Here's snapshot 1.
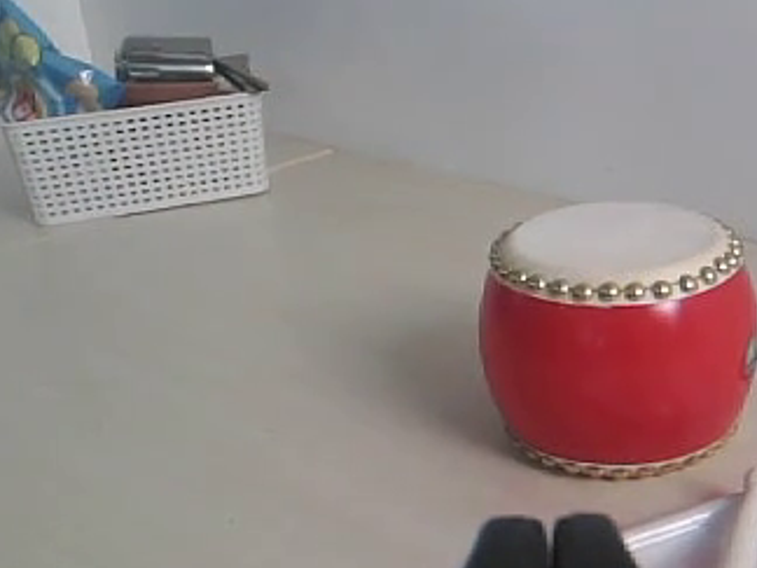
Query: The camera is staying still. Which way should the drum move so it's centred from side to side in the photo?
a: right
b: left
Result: b
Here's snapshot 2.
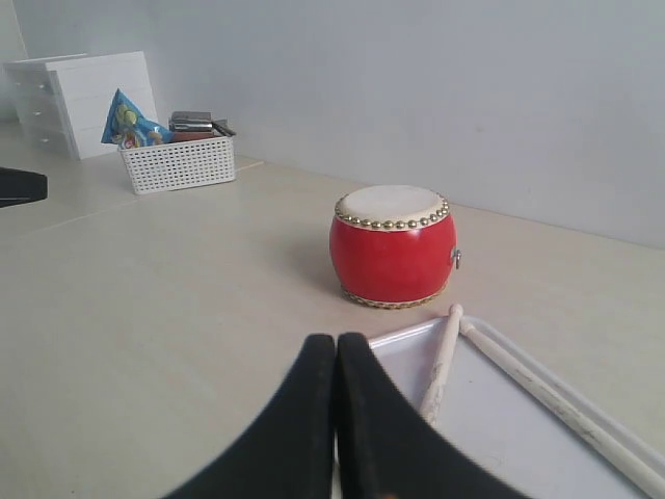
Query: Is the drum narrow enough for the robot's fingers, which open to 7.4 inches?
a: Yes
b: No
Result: a
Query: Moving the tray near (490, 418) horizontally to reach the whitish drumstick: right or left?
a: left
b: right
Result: b
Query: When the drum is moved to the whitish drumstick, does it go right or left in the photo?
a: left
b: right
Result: b
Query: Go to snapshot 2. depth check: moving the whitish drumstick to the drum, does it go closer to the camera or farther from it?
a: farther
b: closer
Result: a
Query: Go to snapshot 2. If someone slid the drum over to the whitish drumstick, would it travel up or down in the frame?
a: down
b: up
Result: a
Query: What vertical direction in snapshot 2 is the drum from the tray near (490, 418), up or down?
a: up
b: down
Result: a
